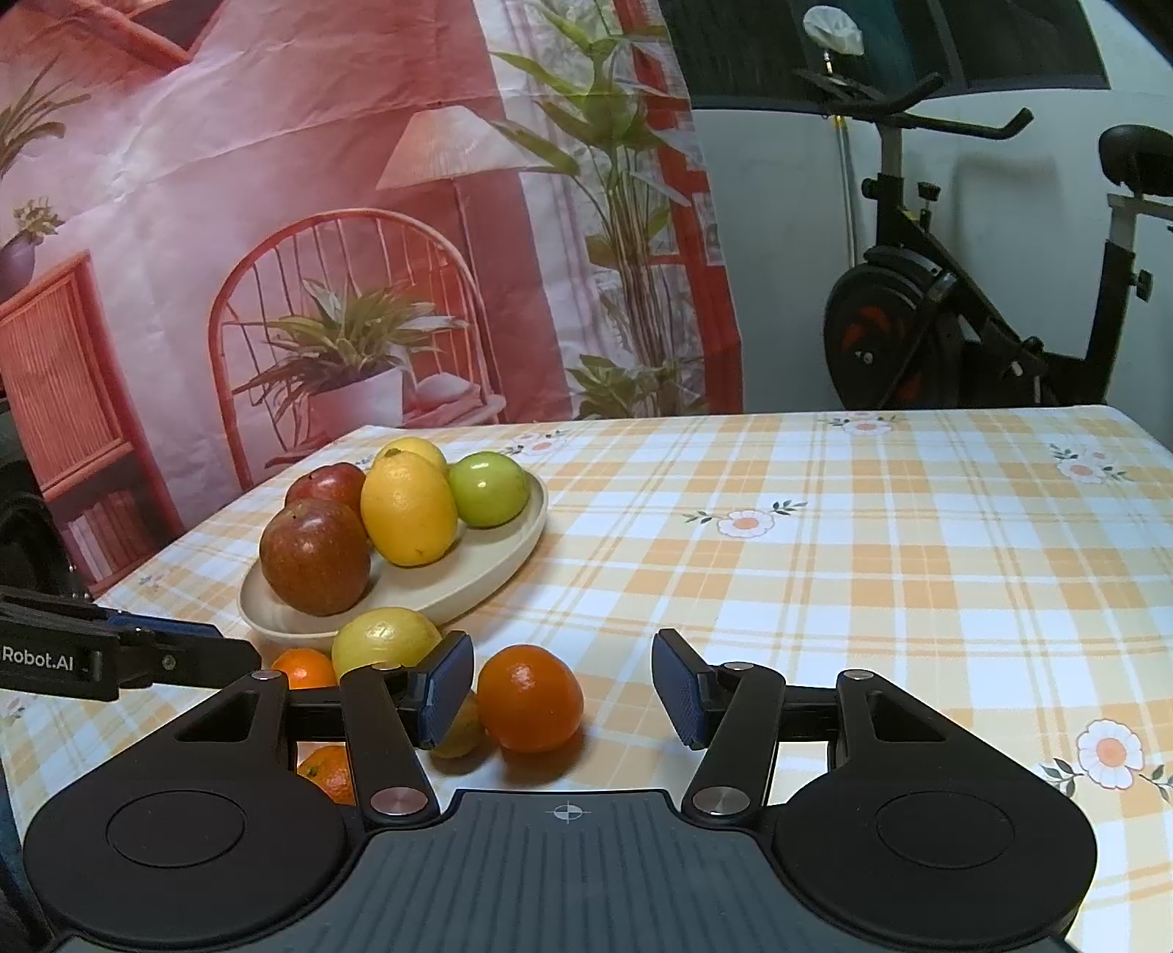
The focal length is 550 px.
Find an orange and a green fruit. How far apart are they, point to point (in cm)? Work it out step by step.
Orange: at (527, 693), depth ≈ 16.9 cm
Green fruit: at (490, 487), depth ≈ 31.8 cm
Difference in the image plane ≈ 7.8 cm
Depth difference = 31.8 − 16.9 = 14.9 cm
Straight-line distance = √(difference in the image plane² + depth difference²) = √(7.8² + 14.9²) = 16.8 cm
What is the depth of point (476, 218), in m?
0.731
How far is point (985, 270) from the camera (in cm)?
95.4
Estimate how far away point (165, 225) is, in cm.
51.9
